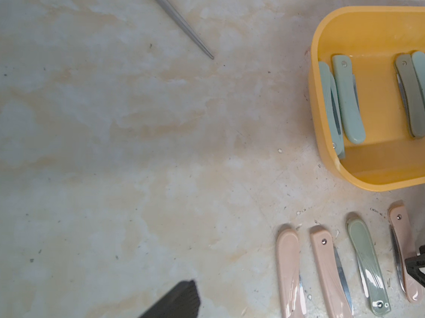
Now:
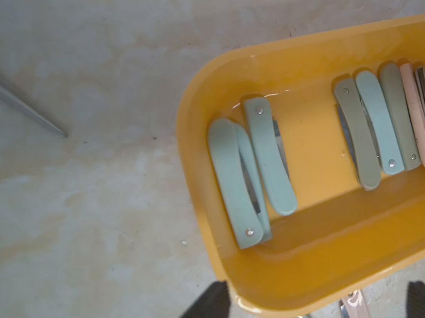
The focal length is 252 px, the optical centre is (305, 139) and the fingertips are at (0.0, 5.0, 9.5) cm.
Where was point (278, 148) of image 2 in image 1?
[355, 94]
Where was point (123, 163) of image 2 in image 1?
[246, 85]
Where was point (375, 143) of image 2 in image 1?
[424, 104]
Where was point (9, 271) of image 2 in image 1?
[162, 143]
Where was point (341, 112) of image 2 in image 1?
[400, 78]
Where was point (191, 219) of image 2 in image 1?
[287, 135]
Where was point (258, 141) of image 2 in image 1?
[342, 85]
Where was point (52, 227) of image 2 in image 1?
[194, 118]
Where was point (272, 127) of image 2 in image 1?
[352, 78]
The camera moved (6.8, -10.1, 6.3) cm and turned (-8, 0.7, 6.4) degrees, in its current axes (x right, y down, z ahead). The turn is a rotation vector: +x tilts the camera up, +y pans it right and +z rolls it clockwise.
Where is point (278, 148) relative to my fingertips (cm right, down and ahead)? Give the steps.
Same point in image 1: (355, 94)
Lens distortion: small
Without the rotation = (355, 94) rotated by (8, -0.7, -6.4) degrees = (346, 51)
Parallax in y = 51 - 148 = -97 px
Pixels from centre = 51 - 139 = -88 px
Depth = (focal length × move down - pixels from centre × move ahead) / parallax = (252 × (-10.1) - (-88) × 6.3) / (-97) = (-2545.2 - (-554.4)) / (-97) = -1990.8 / (-97) = 20.5 cm
Right of the camera = (x - centre x) × depth / focal length = (278 - 305) × 20.5 / 252 = -2.2 cm
Down from the camera = (y - centre y) × depth / focal length = (148 - 139) × 20.5 / 252 = 0.7 cm
From the fingertips = (right, down, depth) - fingertips = (-2.2, 0.7, 20.5) - (0.0, 5.0, 9.5) = (-2.2, -4.3, 11.0) cm
Between the fingers? no
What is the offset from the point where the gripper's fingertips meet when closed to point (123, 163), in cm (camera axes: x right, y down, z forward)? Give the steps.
Same point in image 1: (246, 85)
Lens distortion: small
Without the rotation = (246, 85) rotated by (8, -0.7, -6.4) degrees = (232, 54)
Parallax in x = 232 - 123 = 109 px
Pixels from centre = 232 - 305 = -73 px
Depth = (focal length × move right - pixels from centre × move ahead) / parallax = (252 × 6.8 - (-73) × 6.3) / 109 = (1713.6 - (-459.9)) / 109 = 2173.5 / 109 = 19.9 cm
Right of the camera ≈ -14.5 cm
Down from the camera ≈ 1.8 cm
From the fingertips = (right, down, depth) - fingertips = (-14.5, 1.8, 19.9) - (0.0, 5.0, 9.5) = (-14.5, -3.2, 10.4) cm
Between the fingers? no
